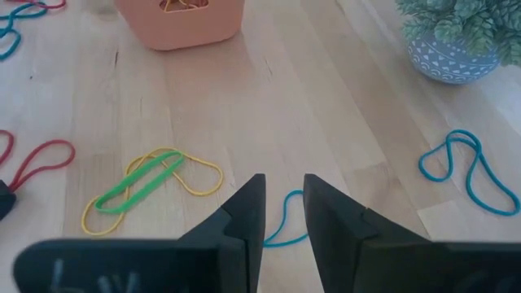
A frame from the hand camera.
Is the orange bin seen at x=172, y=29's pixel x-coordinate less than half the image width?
yes

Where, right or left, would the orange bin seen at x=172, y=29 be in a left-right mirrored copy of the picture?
right

